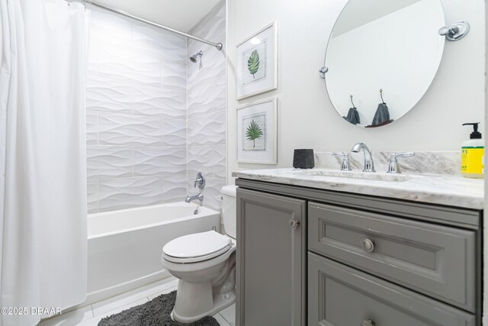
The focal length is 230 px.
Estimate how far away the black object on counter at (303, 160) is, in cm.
128.9
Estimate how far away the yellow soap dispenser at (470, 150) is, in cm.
77.9
